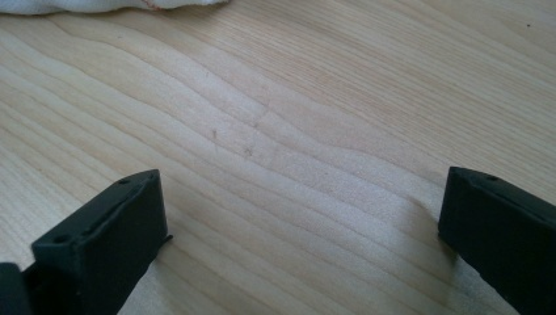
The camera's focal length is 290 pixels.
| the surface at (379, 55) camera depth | 5 inches. |
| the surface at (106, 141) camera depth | 4 inches. |
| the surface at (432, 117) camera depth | 5 inches. |
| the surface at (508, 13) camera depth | 6 inches. |
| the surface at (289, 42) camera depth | 5 inches. |
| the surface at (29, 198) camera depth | 4 inches. |
